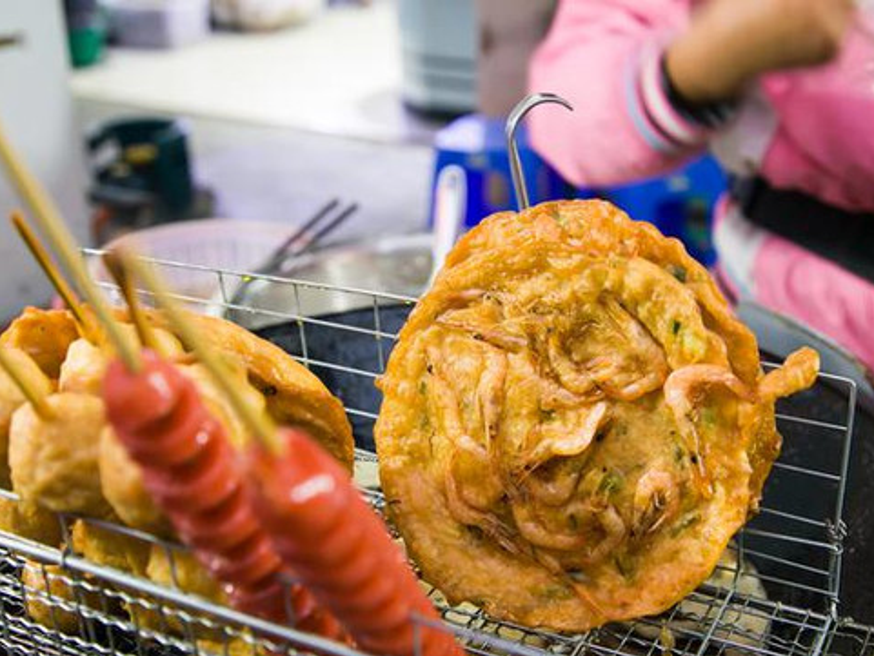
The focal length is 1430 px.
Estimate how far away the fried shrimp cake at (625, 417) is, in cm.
42.7
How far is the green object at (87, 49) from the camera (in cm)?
215.2
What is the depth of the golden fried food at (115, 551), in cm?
39.3
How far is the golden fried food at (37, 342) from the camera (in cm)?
42.3
